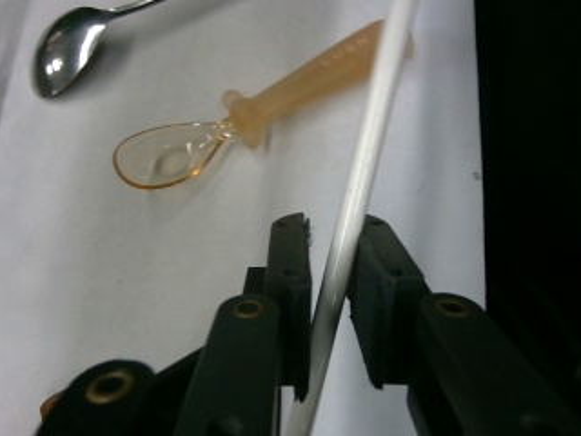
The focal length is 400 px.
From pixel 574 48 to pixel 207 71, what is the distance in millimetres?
193

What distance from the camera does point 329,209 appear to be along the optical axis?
0.157m

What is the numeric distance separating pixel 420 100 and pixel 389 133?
1.9 centimetres

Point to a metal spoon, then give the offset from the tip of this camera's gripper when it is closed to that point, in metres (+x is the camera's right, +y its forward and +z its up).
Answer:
(64,55), offset (-0.117, 0.072, 0.084)

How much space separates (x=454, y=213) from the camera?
15.1 cm

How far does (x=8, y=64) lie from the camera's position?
7.73 inches

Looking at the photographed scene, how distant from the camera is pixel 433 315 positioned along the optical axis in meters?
0.068

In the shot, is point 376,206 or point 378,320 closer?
point 378,320

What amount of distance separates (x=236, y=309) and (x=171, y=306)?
95 mm

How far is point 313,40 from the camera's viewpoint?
177 mm

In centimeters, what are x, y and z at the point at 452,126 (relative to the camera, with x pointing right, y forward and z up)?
(6.6, 15.9, 3.7)

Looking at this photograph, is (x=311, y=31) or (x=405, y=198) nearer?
(x=405, y=198)

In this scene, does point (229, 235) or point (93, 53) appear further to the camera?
point (93, 53)

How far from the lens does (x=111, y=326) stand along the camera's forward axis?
158 mm

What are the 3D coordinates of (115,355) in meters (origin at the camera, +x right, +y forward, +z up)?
(-0.069, 0.155, -0.054)

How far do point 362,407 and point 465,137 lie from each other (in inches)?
4.36

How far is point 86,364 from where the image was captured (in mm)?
156

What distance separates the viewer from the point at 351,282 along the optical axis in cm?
9.4

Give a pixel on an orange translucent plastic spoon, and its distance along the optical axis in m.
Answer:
(182, 155), 0.172 m
